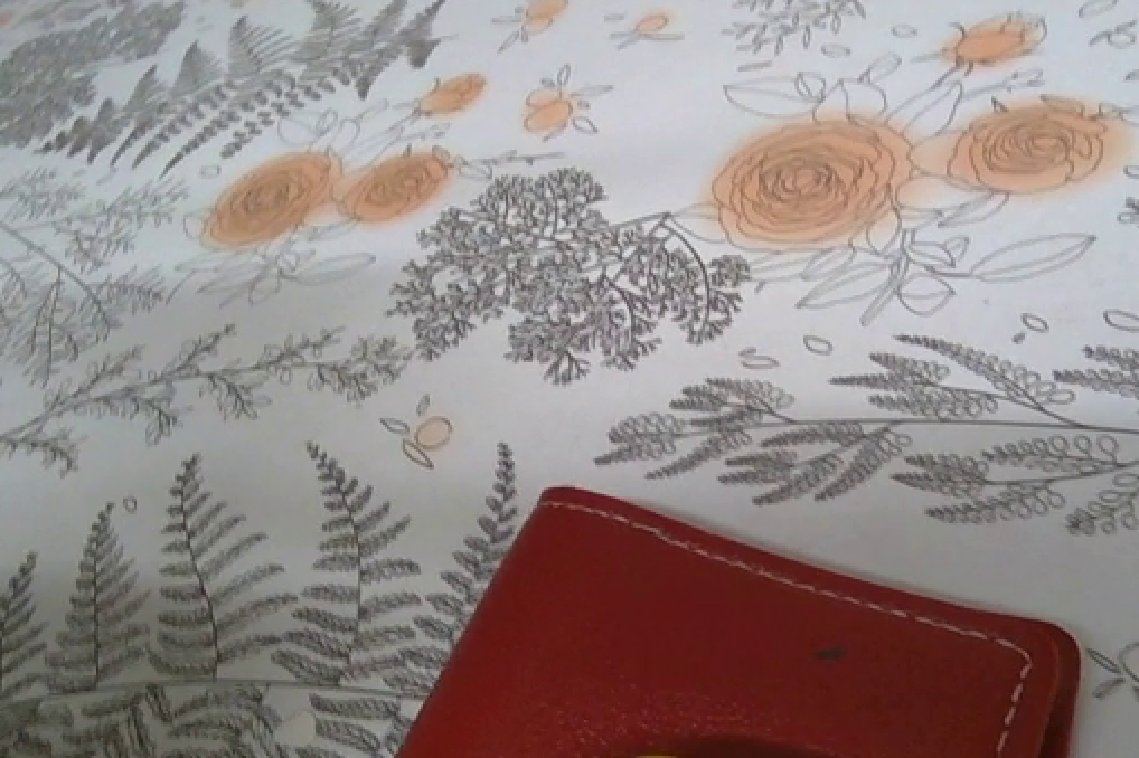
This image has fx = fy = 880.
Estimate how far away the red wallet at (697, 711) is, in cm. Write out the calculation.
Real size ≈ 8.0 cm
Endpoints: (435, 687), (1068, 745)
Size in the image = sqrt((1068 - 435)^2 + (745 - 687)^2) = 636 px
Distance = focal length * real size / size in the image = 880 * 8.0 / 636 = 11.1 cm
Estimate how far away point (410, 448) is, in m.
0.169
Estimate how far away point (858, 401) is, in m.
0.146
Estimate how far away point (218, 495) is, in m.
0.177
